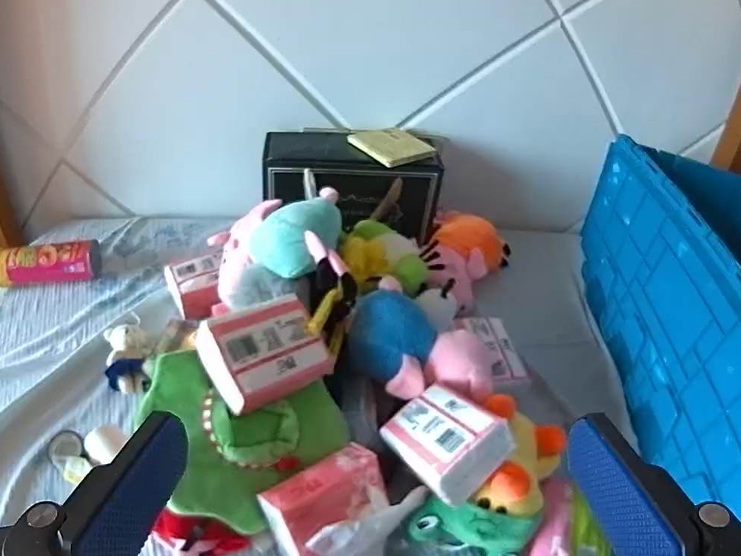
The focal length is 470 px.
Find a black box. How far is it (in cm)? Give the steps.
Pixel: (360, 181)
Edge pixels: (263, 160), (437, 203)
Span in the image = √((437 - 263)² + (203 - 160)²) = 179 px
Physical span ≈ 28.6 cm
Depth = focal length · physical span / span in the image = 470 · 28.6 / 179 = 75.1 cm
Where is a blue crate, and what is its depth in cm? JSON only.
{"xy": [728, 409], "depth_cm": 34.9}
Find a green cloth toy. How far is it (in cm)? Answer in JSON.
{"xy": [294, 432], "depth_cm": 44.7}
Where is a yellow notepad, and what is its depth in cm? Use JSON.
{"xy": [394, 147], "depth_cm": 71.5}
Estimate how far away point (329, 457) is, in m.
0.448
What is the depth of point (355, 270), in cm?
58.6
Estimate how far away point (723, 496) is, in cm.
32.9
